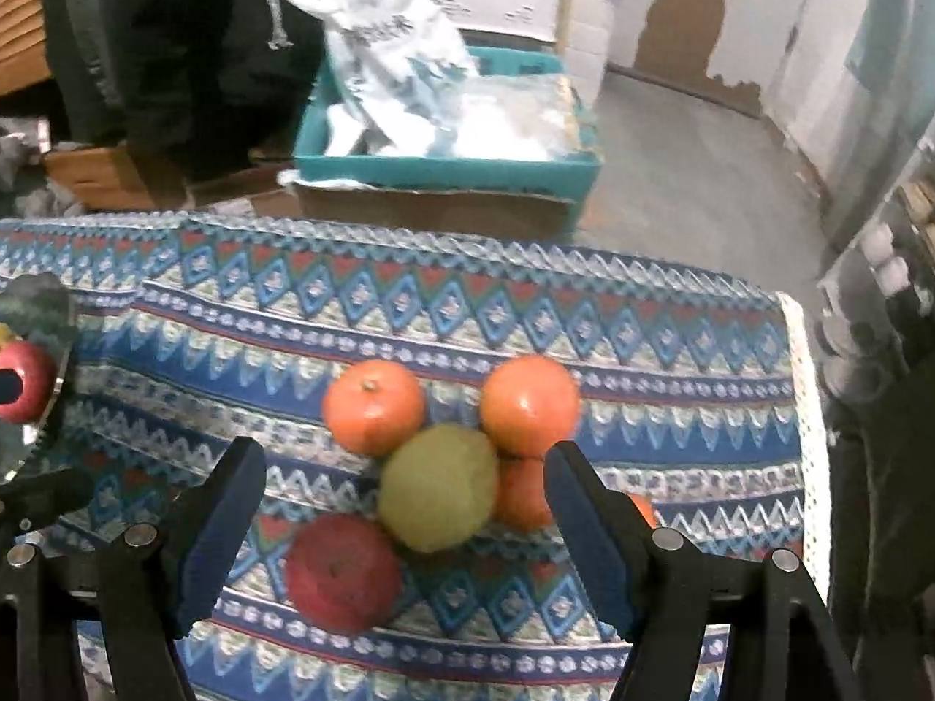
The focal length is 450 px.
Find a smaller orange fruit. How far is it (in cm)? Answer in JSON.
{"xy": [375, 404], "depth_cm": 26.1}
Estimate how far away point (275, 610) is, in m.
0.236
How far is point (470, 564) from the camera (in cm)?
25.7
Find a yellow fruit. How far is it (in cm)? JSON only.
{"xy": [440, 483], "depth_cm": 23.1}
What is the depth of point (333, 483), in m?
0.286
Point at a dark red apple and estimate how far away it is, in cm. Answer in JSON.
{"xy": [342, 575], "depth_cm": 20.7}
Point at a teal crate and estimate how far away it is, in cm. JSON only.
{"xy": [570, 176], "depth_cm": 46.0}
